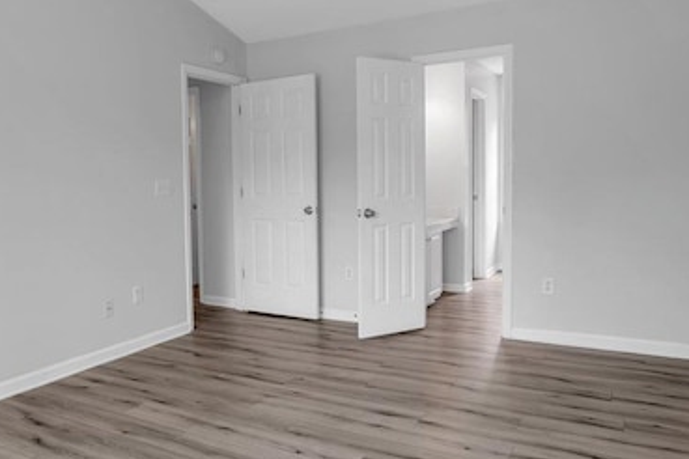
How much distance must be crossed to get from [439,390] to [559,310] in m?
1.38

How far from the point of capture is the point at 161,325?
457 centimetres

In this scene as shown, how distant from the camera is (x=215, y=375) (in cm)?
387

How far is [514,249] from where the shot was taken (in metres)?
4.72

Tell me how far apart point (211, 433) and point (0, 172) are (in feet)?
6.11

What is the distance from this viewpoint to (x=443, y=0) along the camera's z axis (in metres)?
4.61

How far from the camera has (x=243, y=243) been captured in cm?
549

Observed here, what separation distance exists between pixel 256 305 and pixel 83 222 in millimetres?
2006

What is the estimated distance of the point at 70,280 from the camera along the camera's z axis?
379 centimetres

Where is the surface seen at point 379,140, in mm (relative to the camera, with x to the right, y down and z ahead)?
(247, -668, 4749)

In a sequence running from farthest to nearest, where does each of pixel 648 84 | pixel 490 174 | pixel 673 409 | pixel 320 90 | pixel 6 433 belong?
pixel 490 174 → pixel 320 90 → pixel 648 84 → pixel 673 409 → pixel 6 433

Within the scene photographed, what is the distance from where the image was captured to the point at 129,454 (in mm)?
2778

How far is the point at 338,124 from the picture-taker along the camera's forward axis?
515cm

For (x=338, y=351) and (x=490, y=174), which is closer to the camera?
(x=338, y=351)

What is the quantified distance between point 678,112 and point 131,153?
3.54m

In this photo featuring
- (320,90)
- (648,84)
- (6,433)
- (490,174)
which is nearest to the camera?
(6,433)

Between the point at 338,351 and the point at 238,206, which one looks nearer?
the point at 338,351

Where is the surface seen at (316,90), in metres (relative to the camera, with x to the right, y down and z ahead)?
(-0.24, -1.15, 5.13)

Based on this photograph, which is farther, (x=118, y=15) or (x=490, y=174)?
(x=490, y=174)

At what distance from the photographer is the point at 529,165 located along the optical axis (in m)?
4.64

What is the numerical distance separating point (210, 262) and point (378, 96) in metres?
2.28

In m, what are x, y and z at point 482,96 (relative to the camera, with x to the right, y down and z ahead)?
(1.57, -1.57, 7.55)

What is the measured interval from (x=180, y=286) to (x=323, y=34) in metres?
2.36
